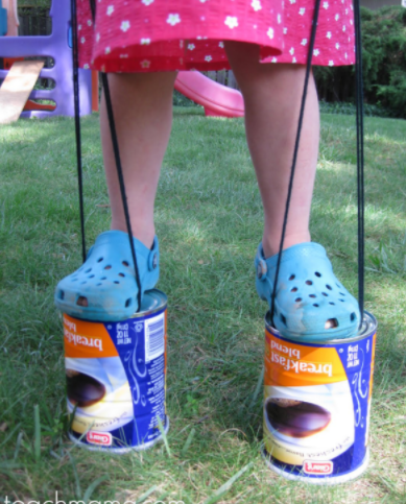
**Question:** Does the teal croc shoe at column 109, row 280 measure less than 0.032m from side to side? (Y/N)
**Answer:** N

